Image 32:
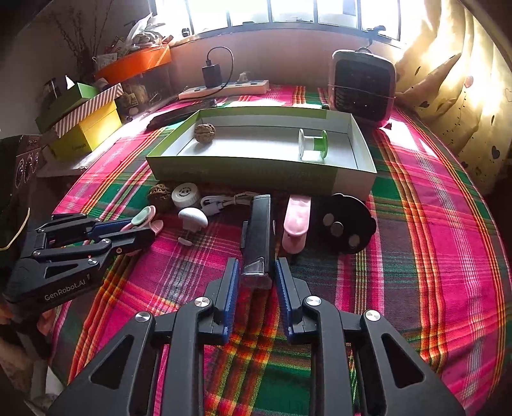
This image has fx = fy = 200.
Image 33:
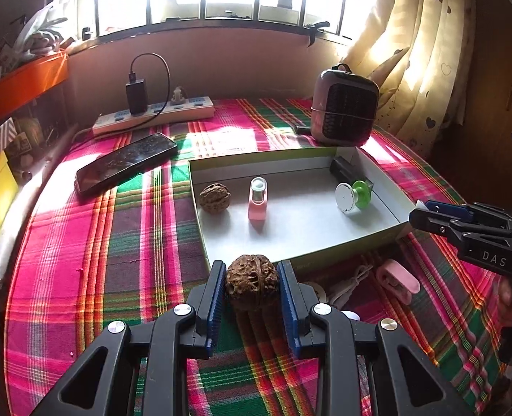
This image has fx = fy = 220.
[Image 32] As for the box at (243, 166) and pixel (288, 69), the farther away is pixel (288, 69).
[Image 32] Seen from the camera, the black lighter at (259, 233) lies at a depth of 13.1 centimetres.
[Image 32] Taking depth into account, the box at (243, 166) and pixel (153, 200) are 9.4 centimetres apart.
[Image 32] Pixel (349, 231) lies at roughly 13.3 centimetres from the camera.
